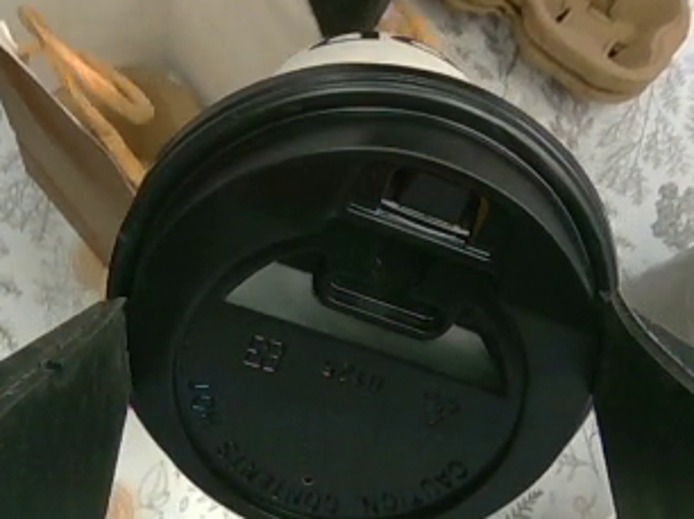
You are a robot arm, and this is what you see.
Prompt: From the viewpoint of this shot, is the surface at (343, 477) under 80 millimeters away?
A) Yes B) No
Response: B

Prompt: depth from camera for the surface at (162, 291)
A) 141 millimeters B) 310 millimeters
Response: A

Prompt: Need to know if the surface at (336, 57) is further from the camera than the surface at (595, 497).
A) No B) Yes
Response: A

Prompt: Taking 1000 millimeters as the threshold, is the surface at (620, 214) beyond it from the camera?
A) No B) Yes
Response: A

Prompt: Which is farther from the spot the photo was taken from, the surface at (674, 447) or the surface at (35, 286)?
A) the surface at (674, 447) B) the surface at (35, 286)
Response: B

Prompt: Work out how far the surface at (343, 477) is from the surface at (162, 291).
A) 45 millimeters B) 75 millimeters
Response: A

Prompt: Estimate how far the surface at (674, 447) lies from the surface at (336, 57) in the physical scene.
A) 170 millimeters B) 85 millimeters C) 341 millimeters
Response: B

